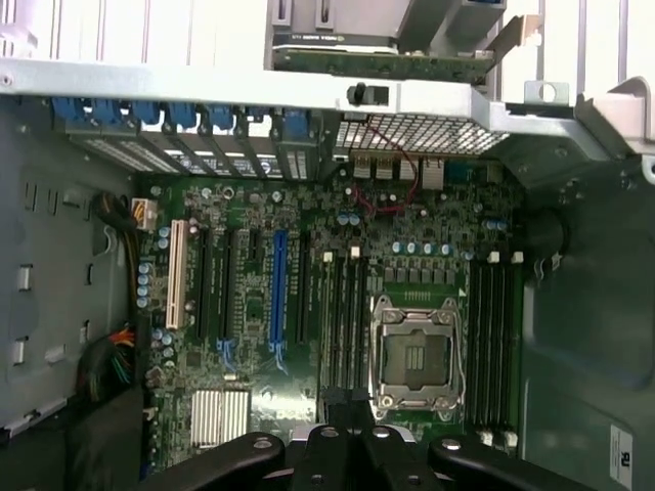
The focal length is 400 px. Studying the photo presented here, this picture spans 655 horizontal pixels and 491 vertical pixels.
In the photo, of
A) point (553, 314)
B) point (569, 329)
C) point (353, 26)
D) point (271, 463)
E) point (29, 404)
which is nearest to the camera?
point (271, 463)

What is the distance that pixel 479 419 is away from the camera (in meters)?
0.336

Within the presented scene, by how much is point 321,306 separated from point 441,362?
0.364 feet

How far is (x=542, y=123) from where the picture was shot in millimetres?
209

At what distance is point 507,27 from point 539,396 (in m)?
0.273

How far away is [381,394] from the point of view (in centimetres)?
33.2

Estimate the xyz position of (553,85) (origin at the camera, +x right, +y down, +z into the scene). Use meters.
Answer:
(0.119, -0.087, 0.210)

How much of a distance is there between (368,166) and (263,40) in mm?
148

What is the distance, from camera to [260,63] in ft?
1.141

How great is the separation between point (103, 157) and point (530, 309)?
0.351 m

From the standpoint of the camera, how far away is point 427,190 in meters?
0.321

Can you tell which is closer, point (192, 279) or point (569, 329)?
point (569, 329)

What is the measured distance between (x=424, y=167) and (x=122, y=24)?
0.943 feet

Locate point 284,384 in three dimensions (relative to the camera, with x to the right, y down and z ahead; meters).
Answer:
(-0.035, 0.111, 0.333)

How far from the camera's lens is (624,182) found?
0.231m

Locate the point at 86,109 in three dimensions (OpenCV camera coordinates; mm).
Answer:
(-134, -79, 223)

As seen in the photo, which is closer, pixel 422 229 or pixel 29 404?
pixel 29 404

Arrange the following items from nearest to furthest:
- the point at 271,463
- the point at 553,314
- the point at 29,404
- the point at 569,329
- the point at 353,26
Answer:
the point at 271,463 → the point at 29,404 → the point at 569,329 → the point at 553,314 → the point at 353,26

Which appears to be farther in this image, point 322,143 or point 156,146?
point 322,143

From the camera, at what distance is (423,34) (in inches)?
13.48

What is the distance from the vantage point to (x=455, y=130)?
0.840 ft

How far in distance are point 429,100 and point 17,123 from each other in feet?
0.673

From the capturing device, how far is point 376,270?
1.113 feet
